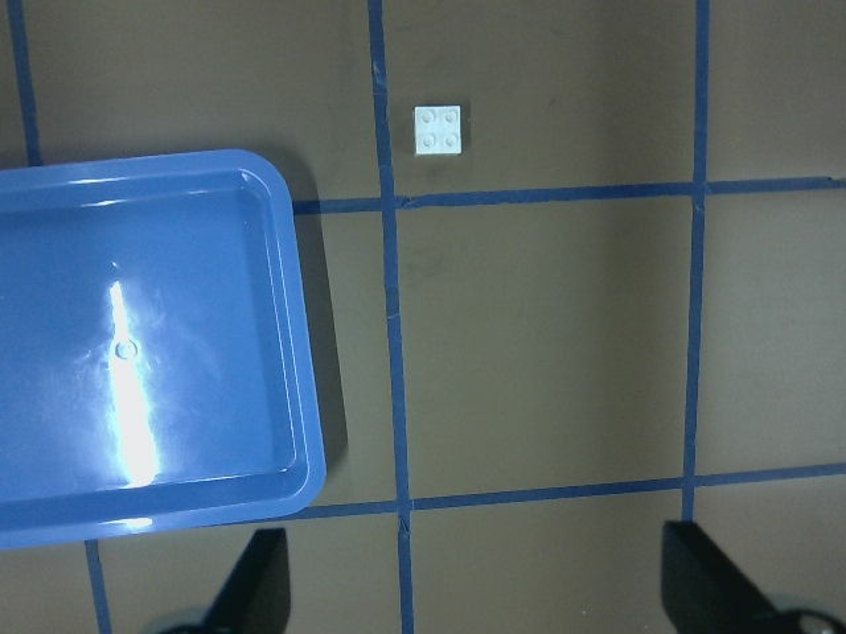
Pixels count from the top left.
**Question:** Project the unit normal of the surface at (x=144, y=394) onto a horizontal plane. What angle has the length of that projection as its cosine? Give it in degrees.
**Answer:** Roughly 90°.

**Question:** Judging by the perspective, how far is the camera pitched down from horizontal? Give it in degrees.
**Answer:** Roughly 79°.

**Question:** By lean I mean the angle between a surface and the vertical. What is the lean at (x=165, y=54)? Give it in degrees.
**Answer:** Roughly 90°.

